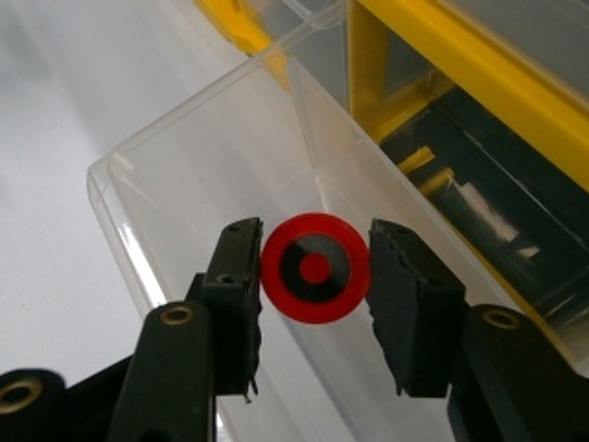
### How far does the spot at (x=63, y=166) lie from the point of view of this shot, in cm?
26.0

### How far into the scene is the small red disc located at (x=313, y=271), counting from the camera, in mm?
86

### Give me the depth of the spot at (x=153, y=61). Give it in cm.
28.3

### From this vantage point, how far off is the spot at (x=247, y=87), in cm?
13.9

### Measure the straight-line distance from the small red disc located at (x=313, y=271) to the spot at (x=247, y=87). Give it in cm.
8.0

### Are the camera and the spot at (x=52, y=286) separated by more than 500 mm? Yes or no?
no

